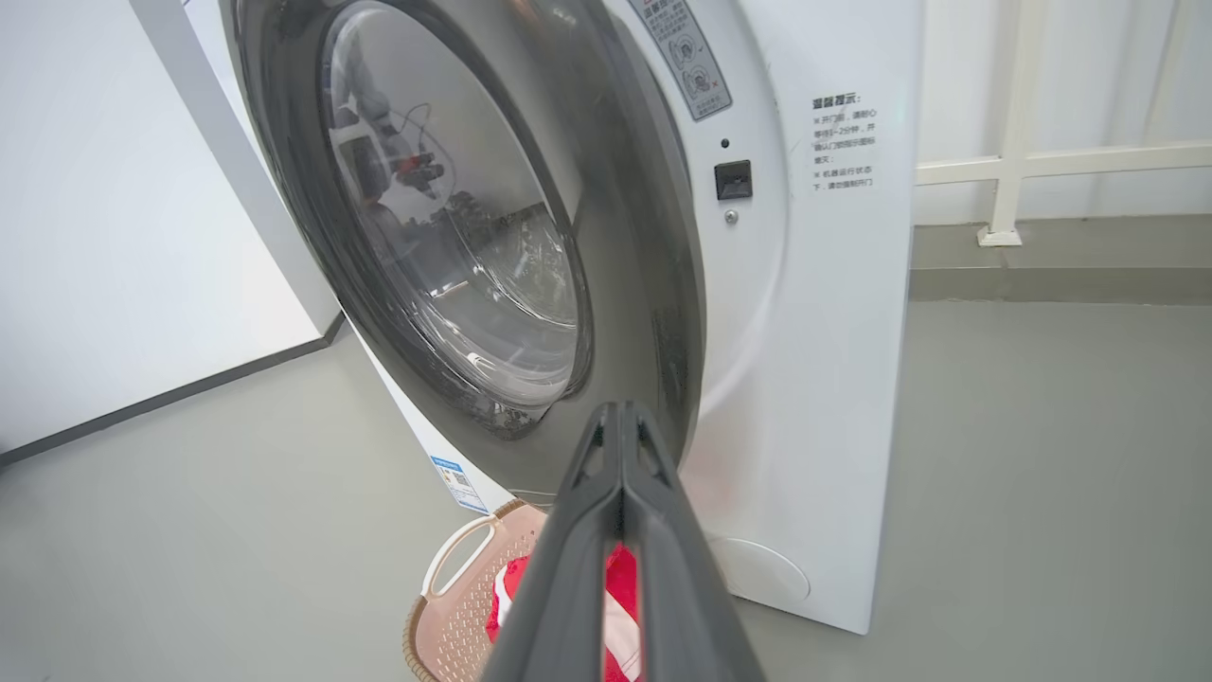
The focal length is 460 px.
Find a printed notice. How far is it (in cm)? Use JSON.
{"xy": [844, 116], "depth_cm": 23.9}
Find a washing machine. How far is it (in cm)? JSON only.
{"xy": [721, 157], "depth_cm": 29.7}
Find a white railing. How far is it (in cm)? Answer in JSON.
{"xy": [1020, 164], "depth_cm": 92.9}
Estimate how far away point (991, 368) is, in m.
0.80
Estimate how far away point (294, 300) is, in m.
1.82
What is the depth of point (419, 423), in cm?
69.0
